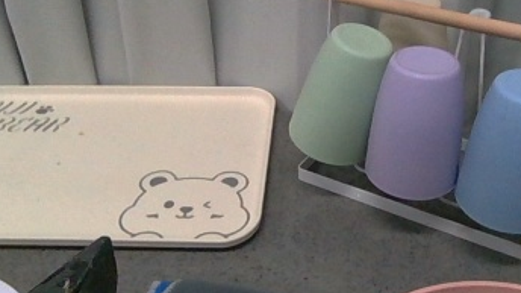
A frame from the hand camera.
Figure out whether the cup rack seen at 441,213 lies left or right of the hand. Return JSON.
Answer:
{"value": "right"}
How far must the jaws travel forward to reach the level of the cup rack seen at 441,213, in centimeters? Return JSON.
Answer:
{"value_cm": 33.9}
